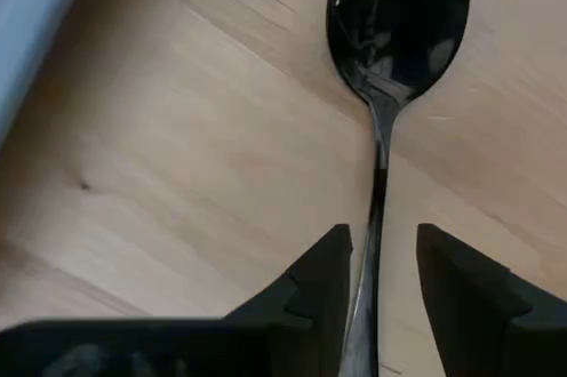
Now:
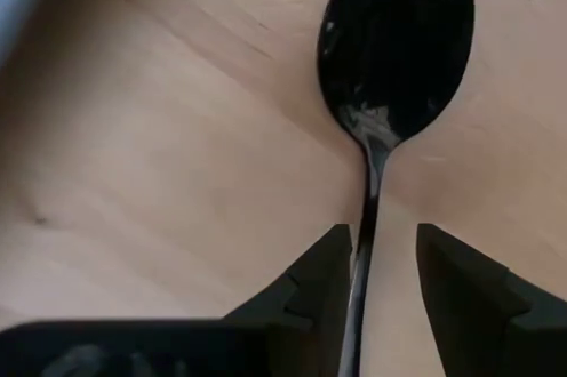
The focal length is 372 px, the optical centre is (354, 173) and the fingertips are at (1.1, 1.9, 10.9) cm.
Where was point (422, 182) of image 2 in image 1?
[431, 142]
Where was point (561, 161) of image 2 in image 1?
[565, 117]
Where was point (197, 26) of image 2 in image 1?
[216, 2]
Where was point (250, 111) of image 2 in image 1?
[269, 80]
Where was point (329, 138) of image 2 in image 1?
[341, 102]
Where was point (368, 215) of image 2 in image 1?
[379, 186]
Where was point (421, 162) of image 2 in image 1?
[428, 122]
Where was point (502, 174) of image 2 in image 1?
[508, 131]
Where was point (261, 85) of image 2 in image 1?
[277, 56]
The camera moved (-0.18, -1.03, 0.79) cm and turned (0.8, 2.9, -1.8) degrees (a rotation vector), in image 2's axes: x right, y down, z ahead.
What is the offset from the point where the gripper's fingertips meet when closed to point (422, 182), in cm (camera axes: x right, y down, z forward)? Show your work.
In image 1: (431, 142)
Lens distortion: small
With the camera's turn undone = (431, 142) rotated by (-0.8, -2.9, 1.8) degrees = (412, 150)
Disparity in y = 150 − 182 = -32 px
Pixels from centre = 150 − 173 = -23 px
Depth = (focal length × move down − pixels from centre × move ahead) ÷ disparity = (372 × (-1.03) − (-23) × 0.79) ÷ (-32) = (-383.16 − (-18.17)) ÷ (-32) = -364.99 ÷ (-32) = 11.4 cm
Right of the camera = (x − centre x) × depth ÷ focal length = (422 − 354) × 11.4 ÷ 372 = 2.1 cm
Down from the camera = (y − centre y) × depth ÷ focal length = (182 − 173) × 11.4 ÷ 372 = 0.3 cm
From the fingertips = (right, down, depth) − fingertips = (2.1, 0.3, 11.4) − (1.1, 1.9, 10.9) = (1.0, -1.6, 0.5) cm
Would the fingertips close on that exact spot? maybe
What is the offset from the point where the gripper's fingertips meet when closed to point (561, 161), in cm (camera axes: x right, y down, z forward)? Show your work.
In image 1: (565, 117)
Lens distortion: small
With the camera's turn undone = (565, 117) rotated by (-0.8, -2.9, 1.8) degrees = (542, 130)
Disparity in y = 130 − 161 = -31 px
Pixels from centre = 130 − 173 = -43 px
Depth = (focal length × move down − pixels from centre × move ahead) ÷ disparity = (372 × (-1.03) − (-43) × 0.79) ÷ (-31) = (-383.16 − (-33.97)) ÷ (-31) = -349.19 ÷ (-31) = 11.3 cm
Right of the camera = (x − centre x) × depth ÷ focal length = (561 − 354) × 11.3 ÷ 372 = 6.3 cm
Down from the camera = (y − centre y) × depth ÷ focal length = (161 − 173) × 11.3 ÷ 372 = -0.4 cm
From the fingertips = (right, down, depth) − fingertips = (6.3, -0.4, 11.3) − (1.1, 1.9, 10.9) = (5.2, -2.3, 0.4) cm
Would the fingertips close on that exact spot? no
